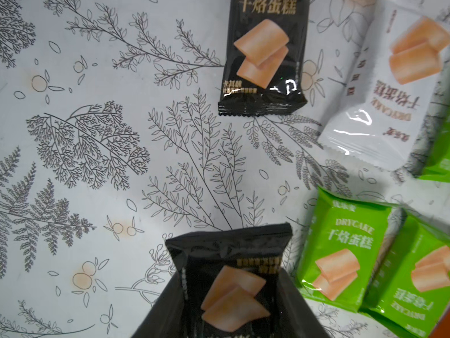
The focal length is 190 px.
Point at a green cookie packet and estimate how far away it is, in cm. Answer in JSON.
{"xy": [348, 228], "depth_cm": 12.4}
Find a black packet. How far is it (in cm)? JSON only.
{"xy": [245, 99], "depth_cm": 11.3}
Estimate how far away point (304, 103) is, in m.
0.117
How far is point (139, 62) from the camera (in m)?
0.121
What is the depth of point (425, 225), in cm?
13.2
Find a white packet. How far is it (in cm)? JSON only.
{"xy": [373, 129], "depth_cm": 11.6}
